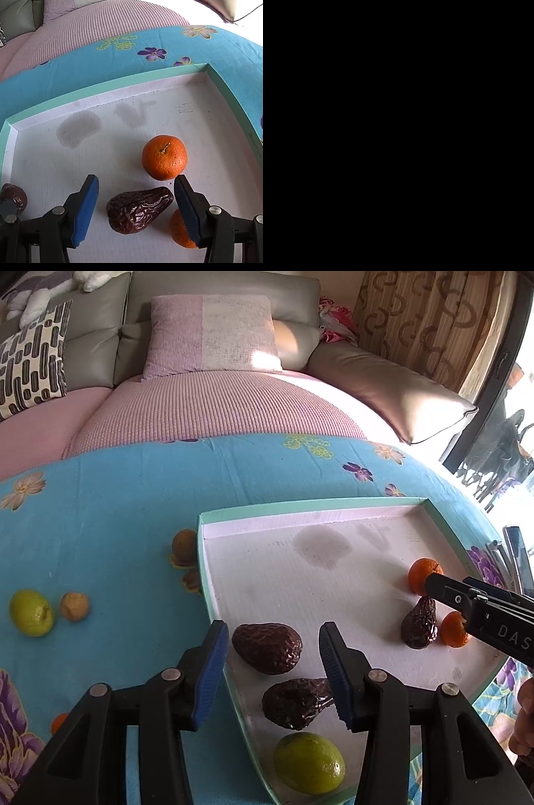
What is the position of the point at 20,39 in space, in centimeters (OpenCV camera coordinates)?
(-56.5, -46.8, 61.7)

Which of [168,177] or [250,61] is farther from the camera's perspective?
[250,61]

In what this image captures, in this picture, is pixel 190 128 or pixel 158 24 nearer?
pixel 190 128

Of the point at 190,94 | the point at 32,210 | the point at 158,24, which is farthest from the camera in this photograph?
the point at 158,24

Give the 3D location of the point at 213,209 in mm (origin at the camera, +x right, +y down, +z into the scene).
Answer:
(42, 40, 72)

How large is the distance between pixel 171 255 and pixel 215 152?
4.15 inches

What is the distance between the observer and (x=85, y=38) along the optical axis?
0.348 meters

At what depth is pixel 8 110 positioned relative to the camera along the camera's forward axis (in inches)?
10.06

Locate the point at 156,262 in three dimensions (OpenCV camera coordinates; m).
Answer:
(0.020, 0.110, 0.109)

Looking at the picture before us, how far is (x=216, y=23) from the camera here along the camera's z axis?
333 mm

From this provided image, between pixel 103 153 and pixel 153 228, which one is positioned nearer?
pixel 153 228

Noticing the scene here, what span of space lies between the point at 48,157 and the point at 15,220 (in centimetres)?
12.6

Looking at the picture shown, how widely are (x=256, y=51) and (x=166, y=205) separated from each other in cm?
31.6

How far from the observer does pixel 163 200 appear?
11.6 centimetres

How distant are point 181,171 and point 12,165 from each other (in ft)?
0.691

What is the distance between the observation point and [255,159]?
0.126m

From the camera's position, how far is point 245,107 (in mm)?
169

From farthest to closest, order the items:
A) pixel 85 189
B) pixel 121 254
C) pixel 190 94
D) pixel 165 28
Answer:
pixel 165 28
pixel 190 94
pixel 121 254
pixel 85 189

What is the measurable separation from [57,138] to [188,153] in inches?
5.96

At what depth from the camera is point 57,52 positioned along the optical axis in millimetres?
348

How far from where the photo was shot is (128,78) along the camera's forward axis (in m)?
0.186

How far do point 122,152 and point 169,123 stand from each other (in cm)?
5.9

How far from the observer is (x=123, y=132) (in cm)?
18.0
